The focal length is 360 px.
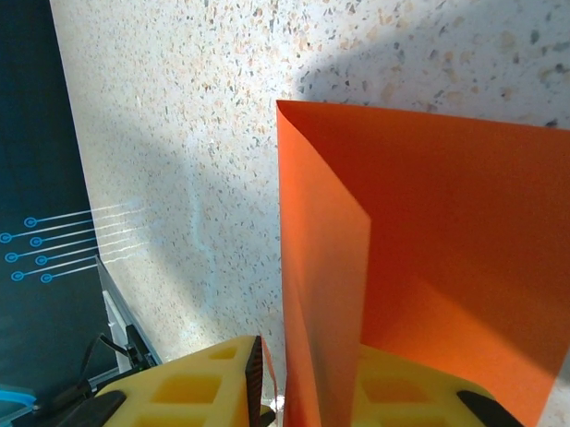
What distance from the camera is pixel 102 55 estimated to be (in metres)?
0.337

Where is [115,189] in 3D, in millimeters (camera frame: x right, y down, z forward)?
(-194, -28, 414)

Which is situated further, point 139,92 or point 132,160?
point 132,160

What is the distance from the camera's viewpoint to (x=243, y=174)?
0.177m

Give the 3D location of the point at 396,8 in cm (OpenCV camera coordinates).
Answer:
(3.0, -5.4, 9.6)

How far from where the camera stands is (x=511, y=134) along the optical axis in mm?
79

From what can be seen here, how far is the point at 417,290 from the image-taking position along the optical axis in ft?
0.336

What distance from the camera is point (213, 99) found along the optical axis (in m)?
0.185

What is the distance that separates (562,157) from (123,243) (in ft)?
1.506

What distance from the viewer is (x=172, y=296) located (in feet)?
1.066

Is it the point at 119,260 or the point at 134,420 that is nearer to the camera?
the point at 134,420

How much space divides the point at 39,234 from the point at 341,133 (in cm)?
66.8

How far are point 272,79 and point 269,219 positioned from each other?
0.199 ft

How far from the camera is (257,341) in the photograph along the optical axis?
0.277 ft

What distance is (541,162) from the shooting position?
2.95 inches

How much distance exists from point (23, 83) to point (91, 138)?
0.186 m

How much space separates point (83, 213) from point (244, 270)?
55.3 centimetres

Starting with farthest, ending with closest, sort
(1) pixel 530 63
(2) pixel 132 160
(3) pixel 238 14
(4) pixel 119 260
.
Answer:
1. (4) pixel 119 260
2. (2) pixel 132 160
3. (3) pixel 238 14
4. (1) pixel 530 63

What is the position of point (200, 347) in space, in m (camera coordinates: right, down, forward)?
(-0.068, 0.109, 0.291)

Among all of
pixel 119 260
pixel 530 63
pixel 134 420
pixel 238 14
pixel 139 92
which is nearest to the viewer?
pixel 134 420

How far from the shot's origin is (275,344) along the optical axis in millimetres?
189

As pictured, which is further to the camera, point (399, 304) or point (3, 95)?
point (3, 95)

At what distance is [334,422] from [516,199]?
0.061 meters
